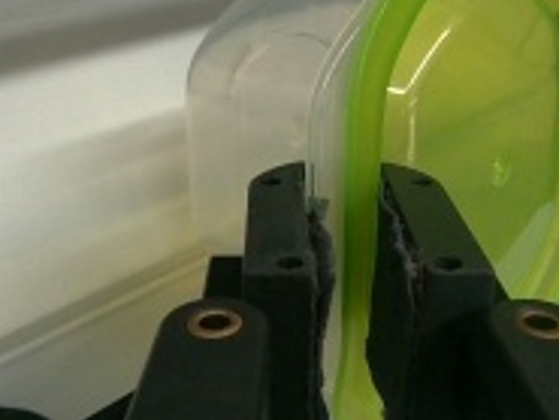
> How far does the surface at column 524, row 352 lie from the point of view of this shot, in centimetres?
~6.7 centimetres
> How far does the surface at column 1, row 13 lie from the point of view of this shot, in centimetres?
~21.4 centimetres
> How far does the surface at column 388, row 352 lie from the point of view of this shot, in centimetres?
~9.1 centimetres
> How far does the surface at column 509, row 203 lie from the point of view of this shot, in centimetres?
~16.0 centimetres
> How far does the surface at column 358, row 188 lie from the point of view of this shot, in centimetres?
~10.2 centimetres
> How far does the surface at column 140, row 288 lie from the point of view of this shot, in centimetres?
~18.0 centimetres
